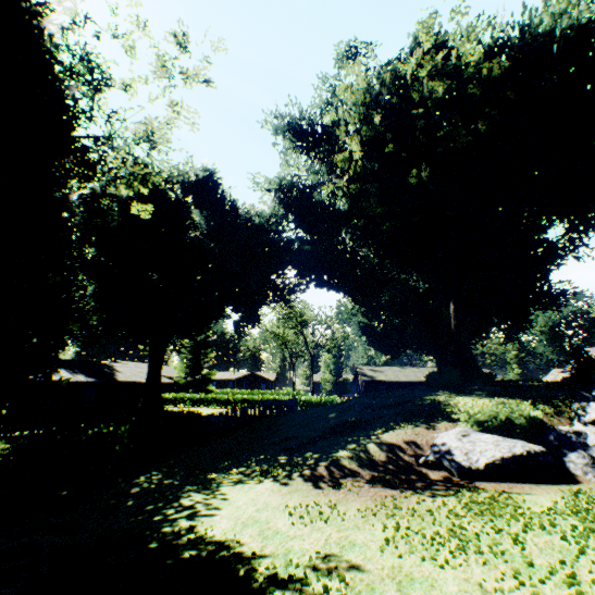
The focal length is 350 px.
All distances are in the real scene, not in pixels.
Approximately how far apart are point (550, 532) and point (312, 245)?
92.0ft

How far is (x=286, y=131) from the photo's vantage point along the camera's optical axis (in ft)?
109

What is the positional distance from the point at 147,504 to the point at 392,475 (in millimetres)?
7571

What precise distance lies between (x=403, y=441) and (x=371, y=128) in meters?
21.8

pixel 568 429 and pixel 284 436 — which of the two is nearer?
pixel 568 429

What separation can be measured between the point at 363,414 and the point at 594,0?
25.2 metres

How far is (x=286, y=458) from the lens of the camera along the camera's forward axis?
13453 millimetres

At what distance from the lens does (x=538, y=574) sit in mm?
5334

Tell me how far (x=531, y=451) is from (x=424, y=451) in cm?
348

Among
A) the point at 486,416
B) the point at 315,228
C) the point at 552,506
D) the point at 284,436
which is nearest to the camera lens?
the point at 552,506

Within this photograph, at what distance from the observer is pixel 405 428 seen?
46.6 ft

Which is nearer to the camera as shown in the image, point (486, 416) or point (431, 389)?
point (486, 416)

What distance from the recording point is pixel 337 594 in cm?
489

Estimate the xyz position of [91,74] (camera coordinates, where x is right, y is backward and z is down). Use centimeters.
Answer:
(-730, -1298, -797)

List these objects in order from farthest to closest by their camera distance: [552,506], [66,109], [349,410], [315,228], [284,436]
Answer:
[315,228]
[349,410]
[284,436]
[66,109]
[552,506]

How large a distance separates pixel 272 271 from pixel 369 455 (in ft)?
85.4

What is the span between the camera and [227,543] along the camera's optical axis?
272 inches

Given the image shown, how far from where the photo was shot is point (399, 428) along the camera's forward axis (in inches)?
570

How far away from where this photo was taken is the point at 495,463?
10991mm

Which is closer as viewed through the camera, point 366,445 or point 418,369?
point 366,445

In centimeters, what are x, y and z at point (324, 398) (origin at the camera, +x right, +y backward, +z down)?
(357, -4382, 1283)

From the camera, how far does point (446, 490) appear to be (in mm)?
9762

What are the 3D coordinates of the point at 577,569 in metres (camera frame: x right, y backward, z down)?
(4.67, -5.49, 4.53)
